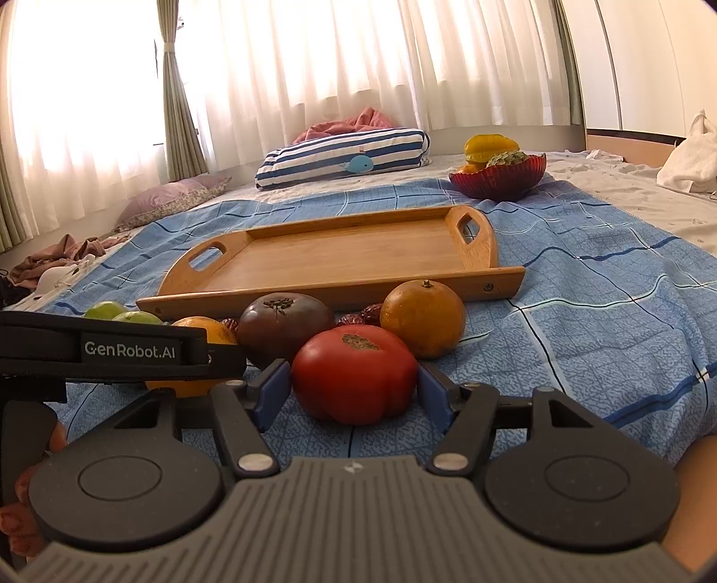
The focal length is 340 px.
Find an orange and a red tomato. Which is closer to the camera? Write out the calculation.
Orange: pixel (218, 332), depth ~ 18.4 cm
Red tomato: pixel (354, 373), depth ~ 12.7 cm
Comparison: 12.7 < 18.4
Closer to the camera: red tomato
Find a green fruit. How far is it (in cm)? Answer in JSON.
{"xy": [103, 310], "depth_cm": 22.7}
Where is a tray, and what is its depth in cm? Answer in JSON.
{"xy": [347, 262], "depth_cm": 35.7}
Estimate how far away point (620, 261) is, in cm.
25.7
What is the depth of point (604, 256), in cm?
28.2
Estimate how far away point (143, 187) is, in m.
1.420
